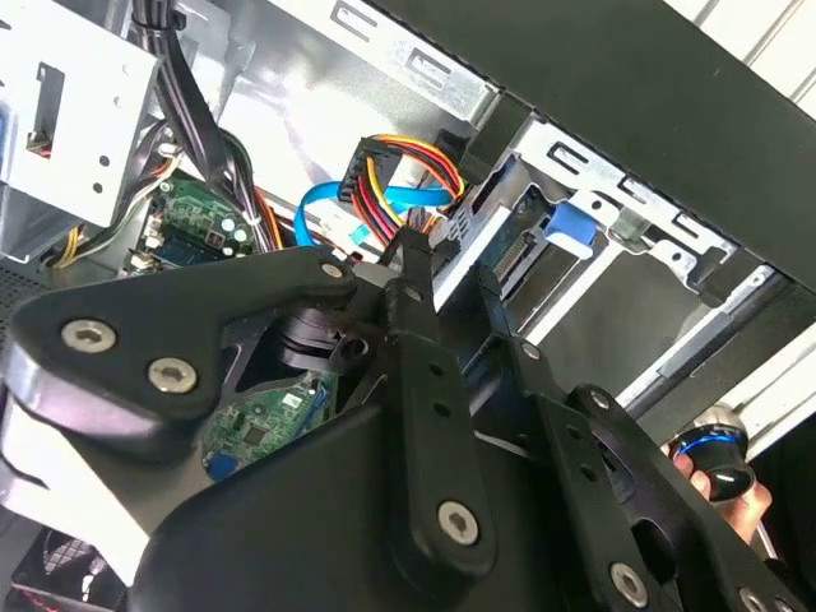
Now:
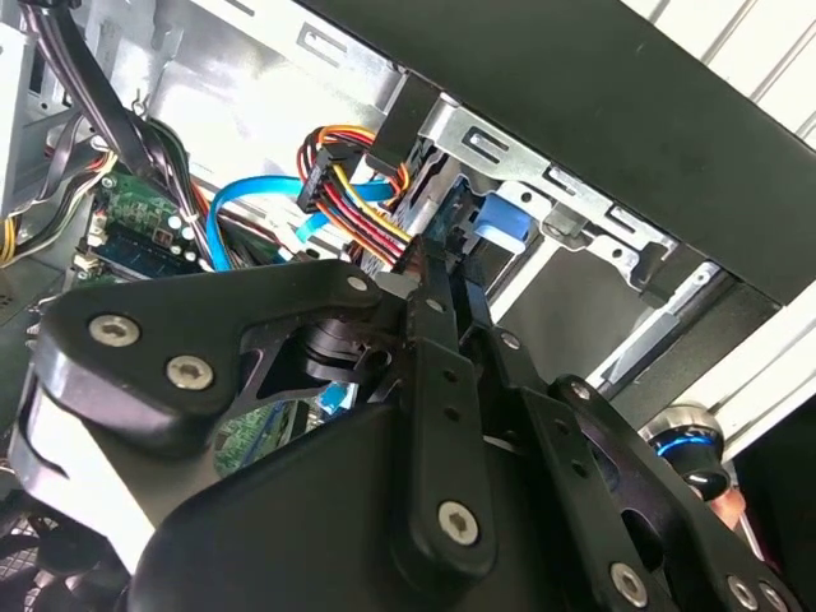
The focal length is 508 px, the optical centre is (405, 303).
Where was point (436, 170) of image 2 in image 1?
[499, 177]
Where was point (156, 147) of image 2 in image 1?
[229, 154]
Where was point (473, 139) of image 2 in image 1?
[557, 153]
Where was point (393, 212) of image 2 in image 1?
[450, 216]
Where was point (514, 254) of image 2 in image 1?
[579, 258]
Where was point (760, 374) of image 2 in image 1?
[785, 375]
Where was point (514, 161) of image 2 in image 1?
[592, 173]
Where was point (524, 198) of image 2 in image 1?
[594, 206]
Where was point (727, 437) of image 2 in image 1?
[751, 436]
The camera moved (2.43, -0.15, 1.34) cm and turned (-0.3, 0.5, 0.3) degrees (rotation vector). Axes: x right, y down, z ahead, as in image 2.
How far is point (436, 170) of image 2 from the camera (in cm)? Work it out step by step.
In image 1: (499, 177)
Lens distortion: small
With the camera's turn undone = (499, 177) rotated by (0.3, -0.5, -0.3) degrees = (494, 174)
Disparity in x = 494 - 436 = 58 px
Pixels from centre = 494 - 405 = 89 px
Depth = (focal length * move right - pixels from centre * move ahead) / disparity = (508 * 2.43 - 89 * 1.34) / 58 = (1234.44 - 119.26) / 58 = 1115.18 / 58 = 19.2 cm
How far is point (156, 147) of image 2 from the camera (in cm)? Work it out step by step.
In image 1: (229, 154)
Lens distortion: small
With the camera's turn undone = (229, 154) rotated by (0.3, -0.5, -0.3) degrees = (223, 152)
Disparity in x = 223 - 156 = 67 px
Pixels from centre = 223 - 405 = -182 px
Depth = (focal length * move right - pixels from centre * move ahead) / disparity = (508 * 2.43 - (-182) * 1.34) / 67 = (1234.44 - (-243.88)) / 67 = 1478.32 / 67 = 22.1 cm
